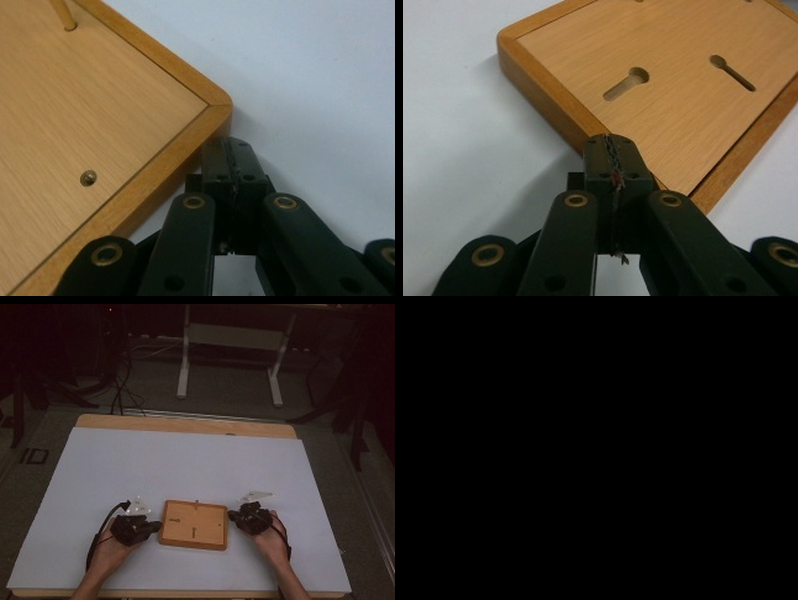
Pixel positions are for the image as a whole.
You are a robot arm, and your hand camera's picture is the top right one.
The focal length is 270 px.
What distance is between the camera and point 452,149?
11.7cm

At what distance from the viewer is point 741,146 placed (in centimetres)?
13.1

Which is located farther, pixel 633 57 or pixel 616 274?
pixel 633 57

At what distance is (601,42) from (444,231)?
11.4 centimetres

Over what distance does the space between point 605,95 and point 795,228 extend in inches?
4.36

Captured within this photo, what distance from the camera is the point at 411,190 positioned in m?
0.10

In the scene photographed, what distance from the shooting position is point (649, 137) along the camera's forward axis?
12.3cm

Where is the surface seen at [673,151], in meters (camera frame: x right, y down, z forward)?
(0.032, 0.002, 0.122)

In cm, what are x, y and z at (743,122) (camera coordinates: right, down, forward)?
(7.0, -1.3, 13.8)

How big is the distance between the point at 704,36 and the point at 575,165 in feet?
0.35

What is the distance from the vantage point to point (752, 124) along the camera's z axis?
141 millimetres

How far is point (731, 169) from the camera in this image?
0.12m

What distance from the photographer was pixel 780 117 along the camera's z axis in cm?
14.4

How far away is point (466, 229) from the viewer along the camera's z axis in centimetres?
10.3

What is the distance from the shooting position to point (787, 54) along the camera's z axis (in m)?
0.17

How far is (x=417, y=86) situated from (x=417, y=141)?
31 mm

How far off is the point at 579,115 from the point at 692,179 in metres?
0.06

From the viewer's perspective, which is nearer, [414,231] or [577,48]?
[414,231]

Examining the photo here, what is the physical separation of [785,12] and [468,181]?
221 mm

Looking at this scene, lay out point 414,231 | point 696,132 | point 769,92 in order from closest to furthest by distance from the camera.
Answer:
point 414,231 → point 696,132 → point 769,92

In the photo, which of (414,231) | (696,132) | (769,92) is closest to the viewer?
(414,231)

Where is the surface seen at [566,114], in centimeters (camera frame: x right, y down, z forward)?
(-1.5, -1.5, 11.9)
